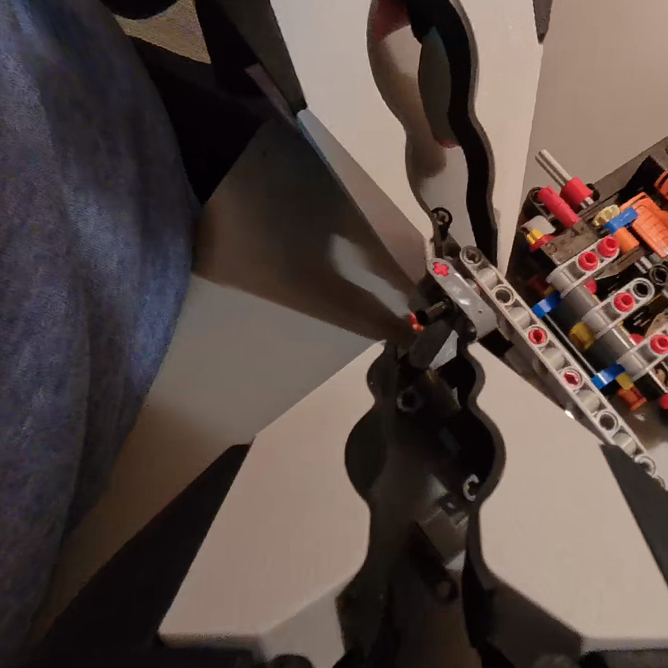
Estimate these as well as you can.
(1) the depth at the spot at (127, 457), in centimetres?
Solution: ~16.8 centimeters
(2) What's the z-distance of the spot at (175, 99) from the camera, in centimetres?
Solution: ~23.1 centimeters
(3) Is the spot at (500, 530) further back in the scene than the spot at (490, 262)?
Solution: no
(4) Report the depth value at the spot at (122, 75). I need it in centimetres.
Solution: ~18.9 centimeters
